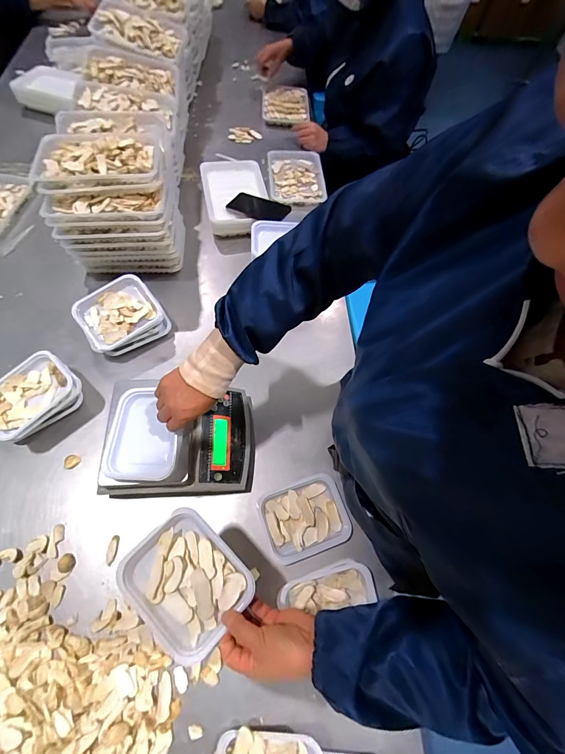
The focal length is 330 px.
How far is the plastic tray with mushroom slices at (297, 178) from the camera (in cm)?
100.1
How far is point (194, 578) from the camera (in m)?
0.393
